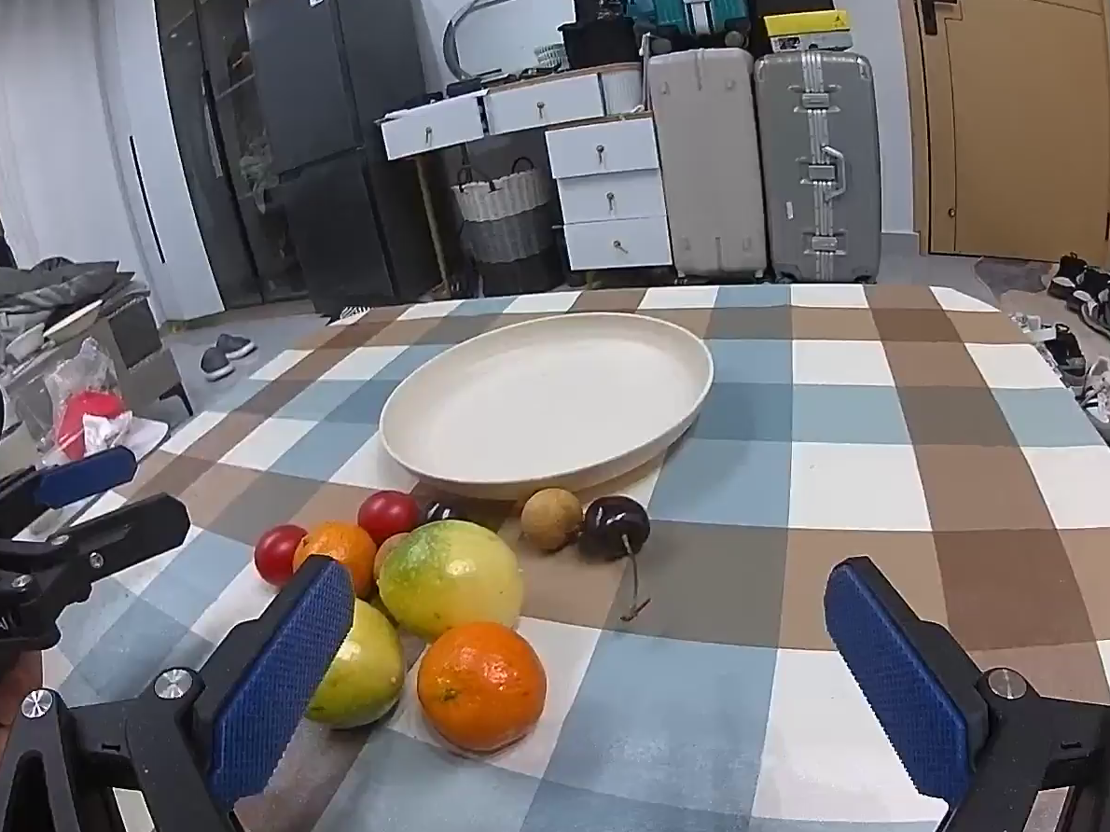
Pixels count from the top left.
the depth move for the brown fruit at <554, 514> to reach the white plate at <570, 400>, relative to the camera, is farther
Vertical direction of the white plate at <570, 400> from the dark purple round fruit at <617, 526> in the frame: up
The depth of the dark purple round fruit at <617, 526> relative to the white plate at <570, 400>, from the camera's perspective: closer.
